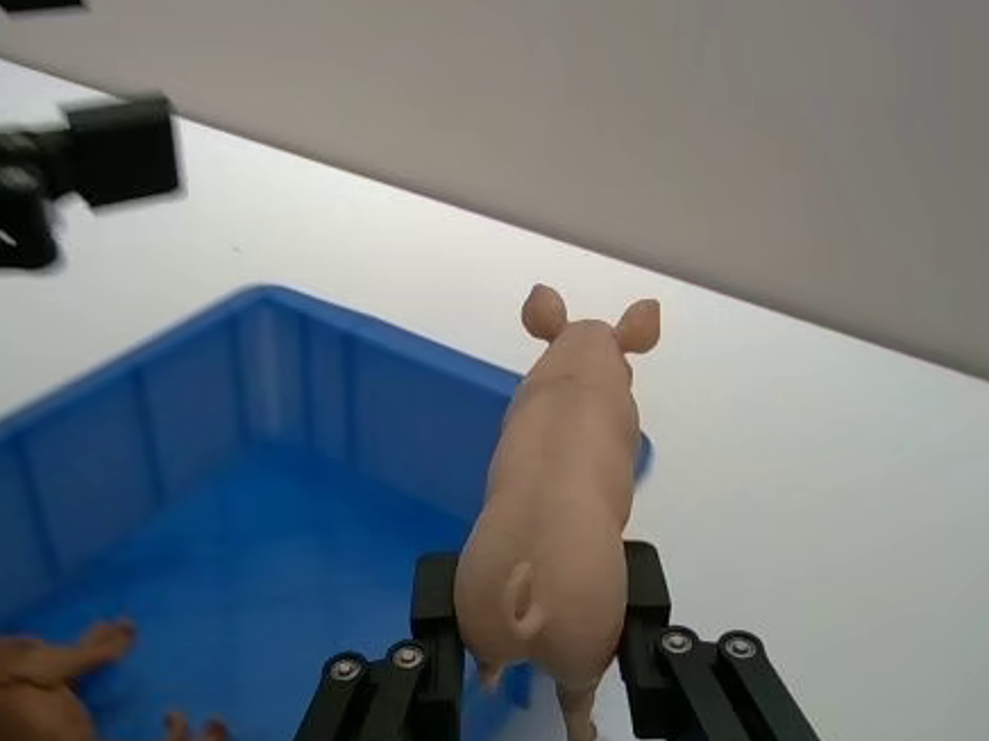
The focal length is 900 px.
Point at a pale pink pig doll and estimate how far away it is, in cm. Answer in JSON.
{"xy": [543, 565], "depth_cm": 15.3}
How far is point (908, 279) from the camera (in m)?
0.506
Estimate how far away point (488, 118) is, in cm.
59.3
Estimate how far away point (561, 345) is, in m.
0.189
